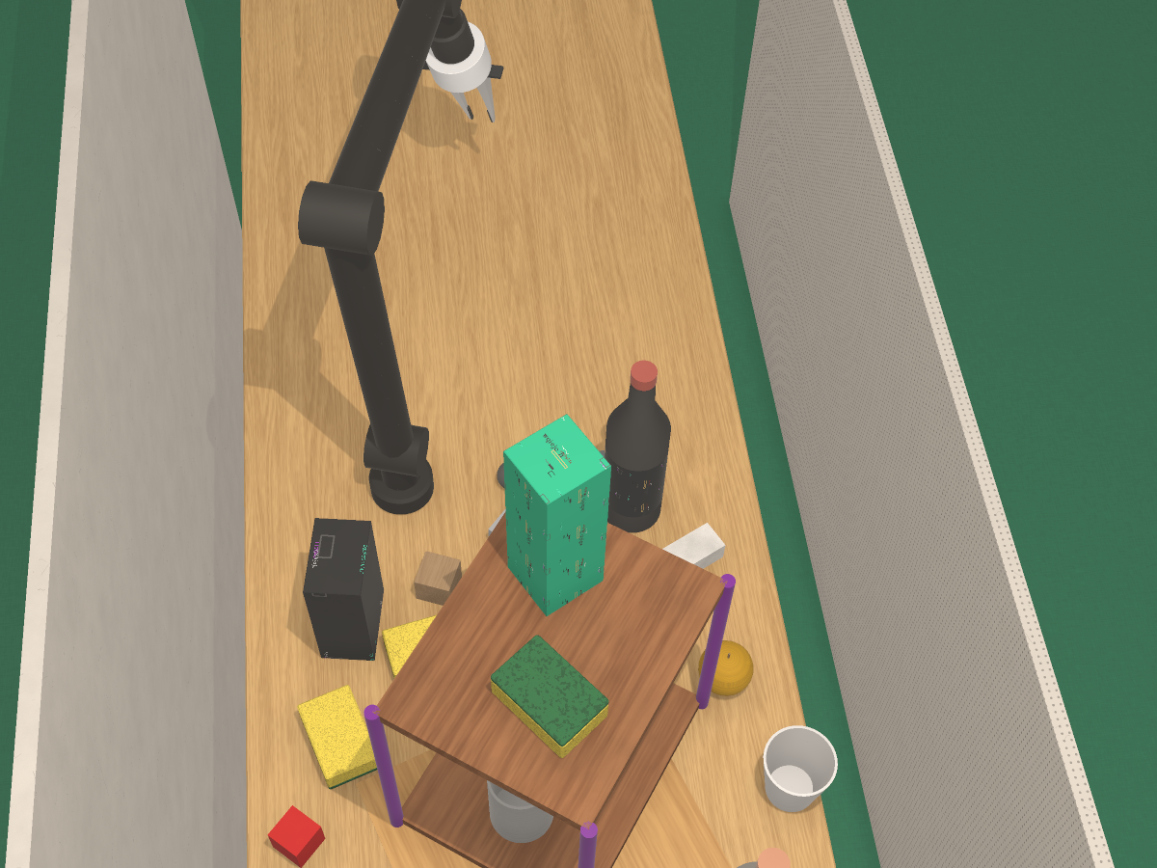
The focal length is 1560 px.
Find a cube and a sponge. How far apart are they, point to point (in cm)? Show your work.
Cube: at (296, 836), depth ≈ 170.9 cm
Sponge: at (338, 736), depth ≈ 177.9 cm
Difference in the image plane ≈ 10.3 cm
Depth difference = 177.9 - 170.9 = 7.0 cm
Total distance = √(difference in the image plane² + depth difference²) = √(10.3² + 7.0²) = 12.5 cm
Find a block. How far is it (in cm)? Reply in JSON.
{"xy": [698, 547], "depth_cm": 192.7}
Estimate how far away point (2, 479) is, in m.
2.914
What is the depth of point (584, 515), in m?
1.437
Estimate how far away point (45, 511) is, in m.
1.505
